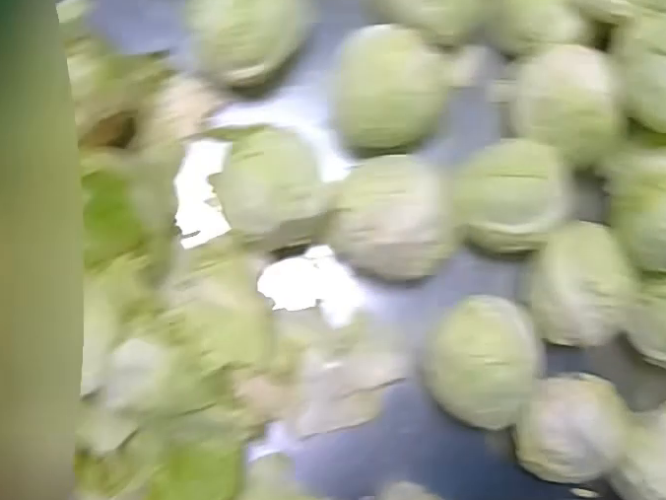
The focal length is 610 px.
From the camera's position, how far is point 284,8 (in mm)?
522

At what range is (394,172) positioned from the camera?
0.477 m

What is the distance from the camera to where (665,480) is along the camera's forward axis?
1.484 ft

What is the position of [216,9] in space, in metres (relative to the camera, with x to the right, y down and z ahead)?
(-0.105, -0.205, 0.489)

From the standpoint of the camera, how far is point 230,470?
1.617 ft

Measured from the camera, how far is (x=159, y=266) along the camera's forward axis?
487mm

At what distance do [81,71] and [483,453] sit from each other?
481 mm

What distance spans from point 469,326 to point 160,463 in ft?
0.939

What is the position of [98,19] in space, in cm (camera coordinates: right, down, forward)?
(-24.3, -22.6, 55.0)

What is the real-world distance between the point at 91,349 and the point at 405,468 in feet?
0.951

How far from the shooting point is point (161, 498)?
490mm

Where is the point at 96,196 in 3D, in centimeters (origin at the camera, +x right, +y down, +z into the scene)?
(-18.6, -4.0, 45.0)

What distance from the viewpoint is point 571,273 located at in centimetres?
47.5

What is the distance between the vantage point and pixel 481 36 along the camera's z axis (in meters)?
0.556

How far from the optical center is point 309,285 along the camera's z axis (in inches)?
21.82

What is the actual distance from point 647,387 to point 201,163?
0.513 meters
